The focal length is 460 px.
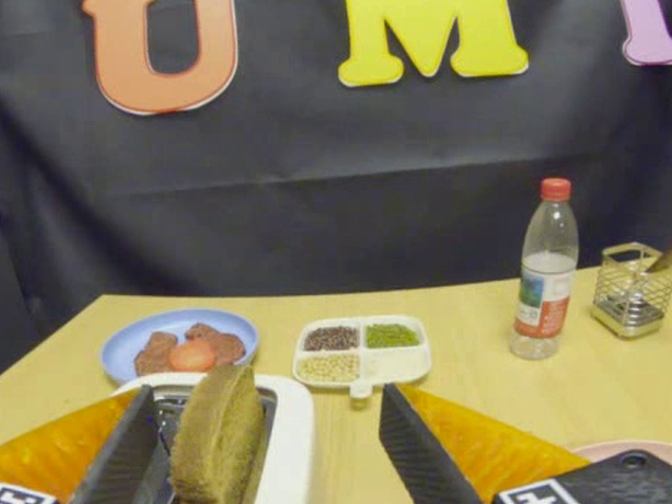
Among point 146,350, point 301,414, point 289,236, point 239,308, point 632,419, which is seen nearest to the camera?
point 301,414

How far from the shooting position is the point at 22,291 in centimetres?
81.2

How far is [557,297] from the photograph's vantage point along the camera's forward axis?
0.477 meters

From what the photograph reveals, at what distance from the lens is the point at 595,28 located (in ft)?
2.341

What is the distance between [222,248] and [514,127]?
0.604 meters

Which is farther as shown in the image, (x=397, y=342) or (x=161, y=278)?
(x=161, y=278)

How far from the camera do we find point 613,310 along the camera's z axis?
0.521 m

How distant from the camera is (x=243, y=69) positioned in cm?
75.5

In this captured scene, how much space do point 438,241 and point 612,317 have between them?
15.65 inches

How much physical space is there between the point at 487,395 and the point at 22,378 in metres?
0.578

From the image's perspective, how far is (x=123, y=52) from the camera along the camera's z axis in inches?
28.28

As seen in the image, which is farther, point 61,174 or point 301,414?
point 61,174

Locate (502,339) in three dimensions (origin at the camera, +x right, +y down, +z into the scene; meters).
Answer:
(0.215, 0.133, 0.563)

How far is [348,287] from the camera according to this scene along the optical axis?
878 millimetres

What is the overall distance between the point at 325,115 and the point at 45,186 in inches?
22.33

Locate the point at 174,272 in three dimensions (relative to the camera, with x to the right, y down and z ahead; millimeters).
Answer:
(-302, 51, 843)

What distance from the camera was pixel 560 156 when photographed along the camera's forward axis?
810 millimetres

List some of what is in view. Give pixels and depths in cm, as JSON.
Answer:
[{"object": "table", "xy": [613, 380], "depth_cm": 43.0}]
